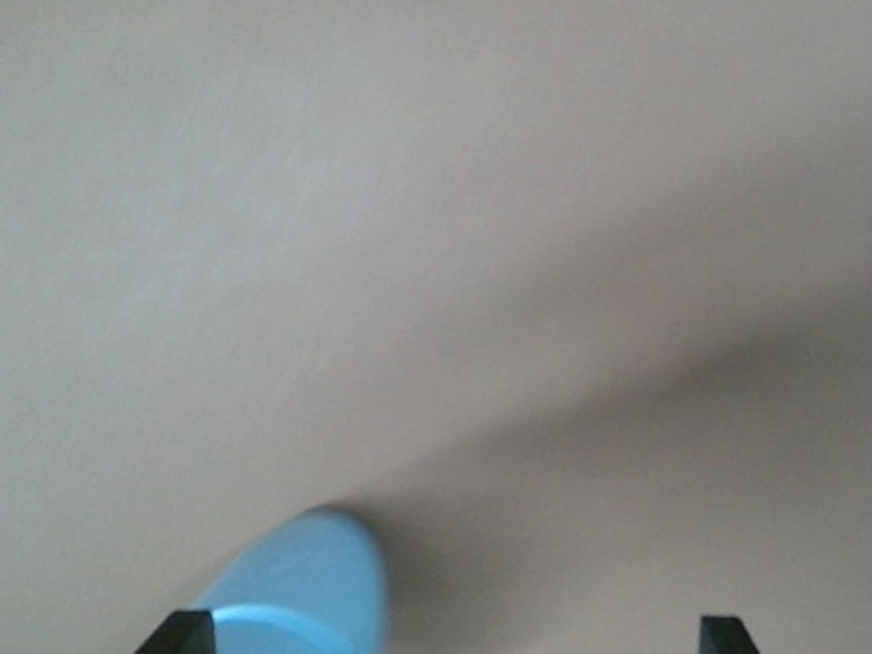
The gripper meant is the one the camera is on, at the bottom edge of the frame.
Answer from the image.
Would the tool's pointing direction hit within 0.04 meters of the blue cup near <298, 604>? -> nope
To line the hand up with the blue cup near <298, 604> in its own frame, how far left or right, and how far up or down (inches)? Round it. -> left by 3, then down by 2
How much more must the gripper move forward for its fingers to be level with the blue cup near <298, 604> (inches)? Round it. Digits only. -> 5
